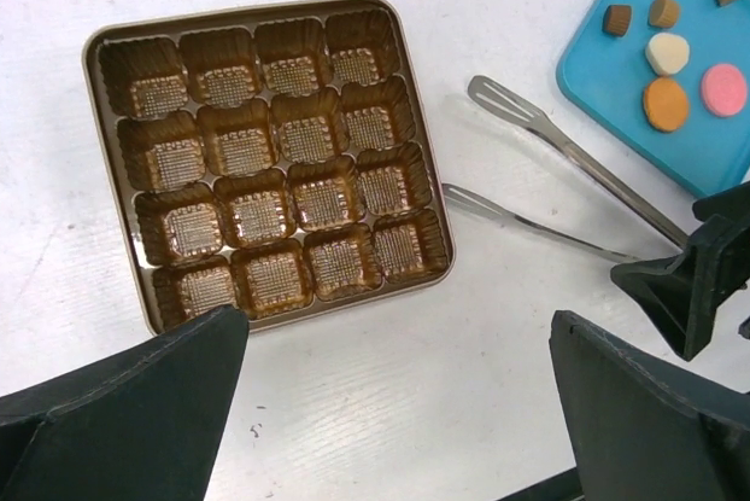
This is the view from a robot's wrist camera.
Prompt: In the camera image, which side of the gripper is the orange round on: left or right?
Response: right

Prompt: Horizontal direction for moving the pink cookie to the brown gridded tin at x=261, y=122? (left/right)
Response: left

